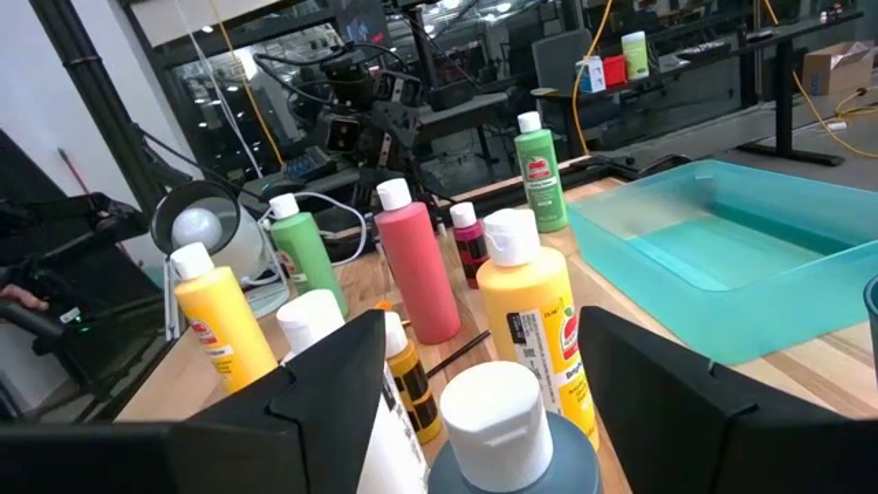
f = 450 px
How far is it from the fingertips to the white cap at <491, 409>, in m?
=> 0.031 m
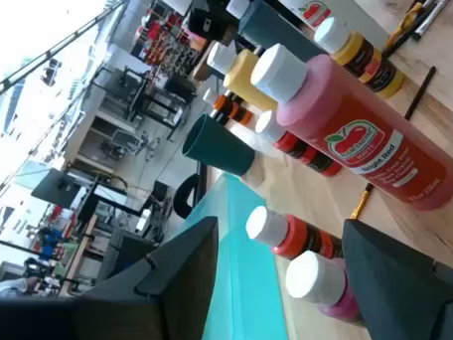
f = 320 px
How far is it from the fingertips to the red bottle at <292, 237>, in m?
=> 0.136 m
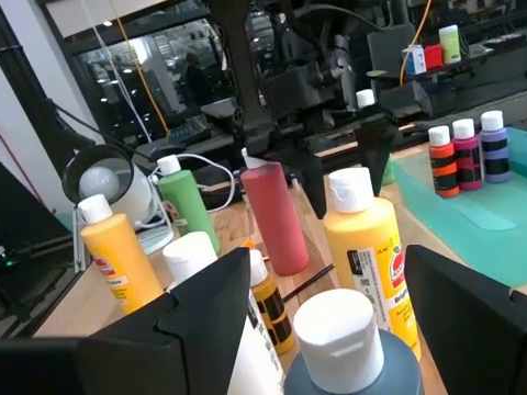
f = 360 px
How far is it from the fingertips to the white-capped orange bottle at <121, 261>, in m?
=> 0.348 m
